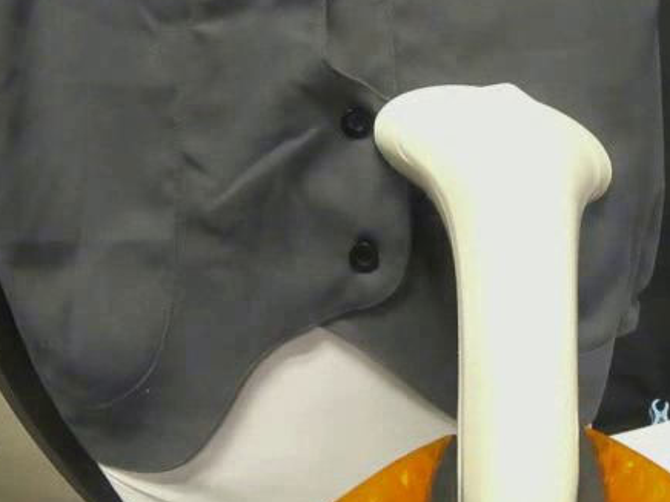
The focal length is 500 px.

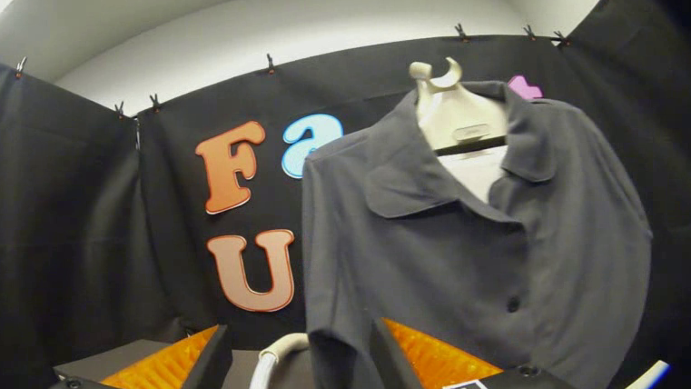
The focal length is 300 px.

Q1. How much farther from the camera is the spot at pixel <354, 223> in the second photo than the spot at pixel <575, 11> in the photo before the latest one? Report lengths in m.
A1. 0.094

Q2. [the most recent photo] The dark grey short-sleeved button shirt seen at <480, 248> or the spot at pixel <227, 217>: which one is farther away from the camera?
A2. spot at pixel <227, 217>

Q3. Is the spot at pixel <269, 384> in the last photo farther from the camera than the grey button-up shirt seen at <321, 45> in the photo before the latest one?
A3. Yes

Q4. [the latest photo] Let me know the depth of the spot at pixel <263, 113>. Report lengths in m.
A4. 1.071

